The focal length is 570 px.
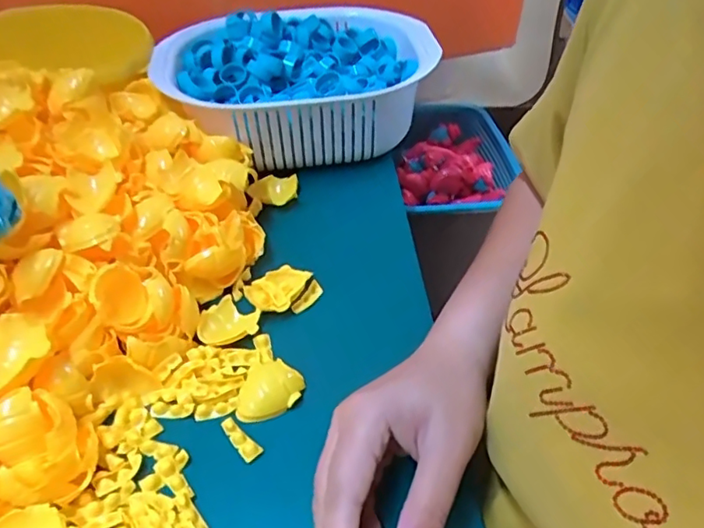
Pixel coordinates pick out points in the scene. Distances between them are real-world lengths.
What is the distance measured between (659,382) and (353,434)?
0.449 feet

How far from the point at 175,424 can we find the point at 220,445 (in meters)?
0.033

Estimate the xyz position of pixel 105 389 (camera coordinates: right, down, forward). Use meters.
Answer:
(-0.156, 0.079, 0.359)

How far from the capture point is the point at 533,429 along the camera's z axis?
0.839 ft

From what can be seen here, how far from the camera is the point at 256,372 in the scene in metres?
0.375

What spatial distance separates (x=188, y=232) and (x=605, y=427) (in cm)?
30.1

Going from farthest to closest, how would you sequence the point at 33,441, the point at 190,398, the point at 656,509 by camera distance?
1. the point at 190,398
2. the point at 33,441
3. the point at 656,509

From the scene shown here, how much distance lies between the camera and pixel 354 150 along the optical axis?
1.784ft

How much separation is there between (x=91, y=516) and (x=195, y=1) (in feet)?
1.640

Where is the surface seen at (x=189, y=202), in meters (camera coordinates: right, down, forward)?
(-0.121, -0.046, 0.424)

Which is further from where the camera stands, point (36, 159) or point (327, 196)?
point (327, 196)

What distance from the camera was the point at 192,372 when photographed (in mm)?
370

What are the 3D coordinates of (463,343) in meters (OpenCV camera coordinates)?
(0.063, 0.045, 0.320)

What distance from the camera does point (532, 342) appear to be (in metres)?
0.257

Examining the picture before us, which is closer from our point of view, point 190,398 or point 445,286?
point 190,398

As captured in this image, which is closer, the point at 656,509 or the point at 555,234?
the point at 656,509

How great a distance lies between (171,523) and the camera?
302 mm

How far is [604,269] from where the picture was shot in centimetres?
22.9

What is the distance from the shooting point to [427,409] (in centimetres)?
28.5

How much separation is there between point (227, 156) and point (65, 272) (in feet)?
0.548

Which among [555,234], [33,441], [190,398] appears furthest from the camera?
[190,398]

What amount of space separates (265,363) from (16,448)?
0.148 m

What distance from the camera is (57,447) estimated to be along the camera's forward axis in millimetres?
308
